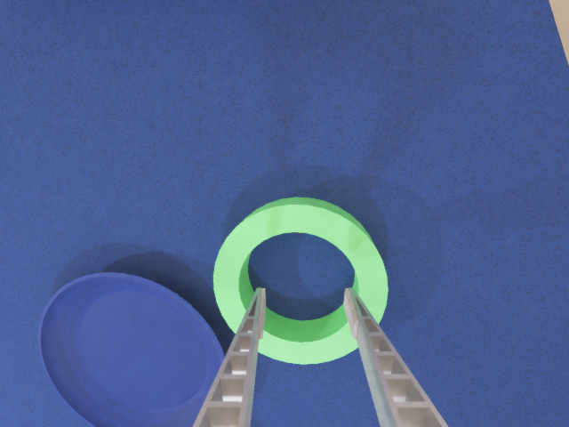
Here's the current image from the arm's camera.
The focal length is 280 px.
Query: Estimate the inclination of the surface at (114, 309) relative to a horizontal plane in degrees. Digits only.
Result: 0
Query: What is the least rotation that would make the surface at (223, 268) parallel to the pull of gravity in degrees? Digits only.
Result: 90
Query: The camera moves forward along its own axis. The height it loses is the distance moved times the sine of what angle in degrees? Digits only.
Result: 74
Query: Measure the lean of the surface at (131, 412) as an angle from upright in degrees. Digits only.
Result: 61
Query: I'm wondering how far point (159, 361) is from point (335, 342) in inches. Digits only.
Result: 5.8
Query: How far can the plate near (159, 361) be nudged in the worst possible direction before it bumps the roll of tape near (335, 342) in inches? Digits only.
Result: 0.6
